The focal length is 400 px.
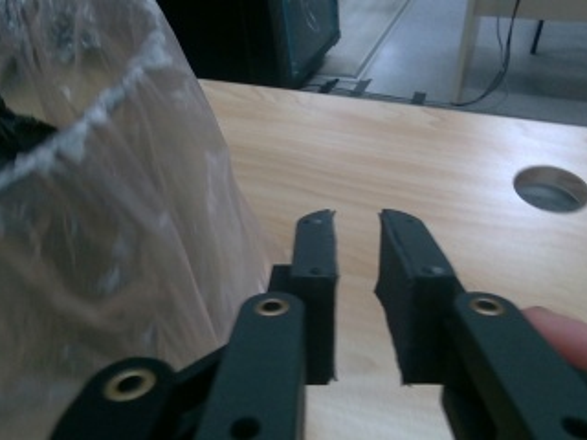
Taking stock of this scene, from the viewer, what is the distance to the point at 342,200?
0.283m

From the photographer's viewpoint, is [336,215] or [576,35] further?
[576,35]

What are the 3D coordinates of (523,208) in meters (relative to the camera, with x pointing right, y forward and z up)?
(0.154, 0.255, 0.008)

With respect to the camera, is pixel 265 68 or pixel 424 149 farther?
pixel 265 68

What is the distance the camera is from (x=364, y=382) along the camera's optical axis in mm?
193

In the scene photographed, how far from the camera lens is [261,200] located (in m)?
0.295

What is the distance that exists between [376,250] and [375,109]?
168 mm

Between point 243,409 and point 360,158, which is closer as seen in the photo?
point 243,409

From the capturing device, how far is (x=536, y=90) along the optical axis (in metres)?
1.451

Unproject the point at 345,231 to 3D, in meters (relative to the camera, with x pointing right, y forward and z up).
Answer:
(0.035, 0.263, -0.008)

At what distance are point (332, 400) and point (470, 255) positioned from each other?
119 mm

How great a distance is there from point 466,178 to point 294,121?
6.31 inches

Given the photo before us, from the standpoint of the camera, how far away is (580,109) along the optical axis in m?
1.338

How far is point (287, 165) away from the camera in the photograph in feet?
1.050

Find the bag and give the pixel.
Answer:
(72,230)

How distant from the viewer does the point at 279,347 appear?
0.062 meters

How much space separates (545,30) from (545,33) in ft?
0.113

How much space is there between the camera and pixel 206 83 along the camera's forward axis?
1.441ft
